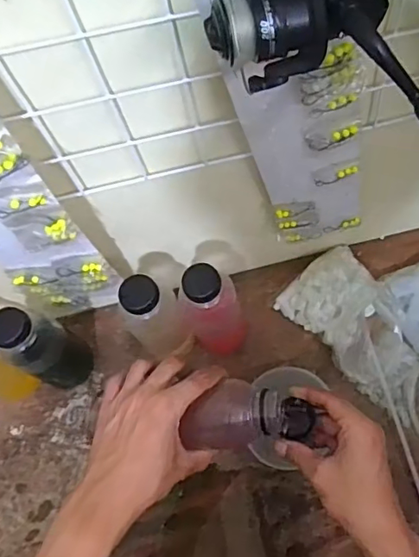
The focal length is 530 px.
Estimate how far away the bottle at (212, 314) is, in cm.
63.2
